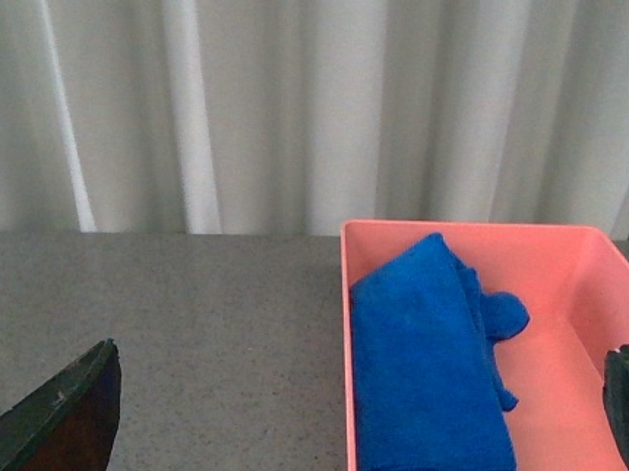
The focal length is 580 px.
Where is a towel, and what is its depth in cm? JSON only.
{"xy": [433, 376], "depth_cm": 42.0}
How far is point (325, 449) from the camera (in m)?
0.450
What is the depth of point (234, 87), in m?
0.649
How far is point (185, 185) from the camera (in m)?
0.727
